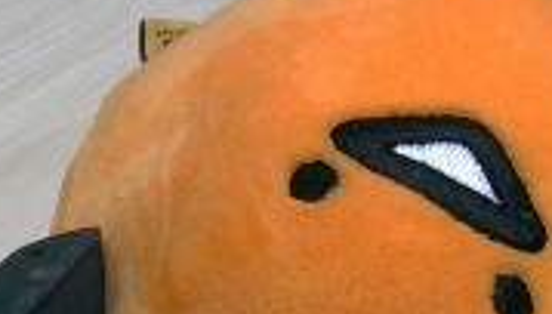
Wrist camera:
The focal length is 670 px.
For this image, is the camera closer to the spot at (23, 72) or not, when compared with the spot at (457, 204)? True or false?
False.
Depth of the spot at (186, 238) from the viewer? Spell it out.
Three inches.
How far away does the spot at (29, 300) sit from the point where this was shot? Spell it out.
Three inches.
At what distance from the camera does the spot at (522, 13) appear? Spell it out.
Four inches.
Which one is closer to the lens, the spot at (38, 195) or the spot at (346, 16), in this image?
The spot at (346, 16).
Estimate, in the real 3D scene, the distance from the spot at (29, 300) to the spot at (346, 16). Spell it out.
Two inches.
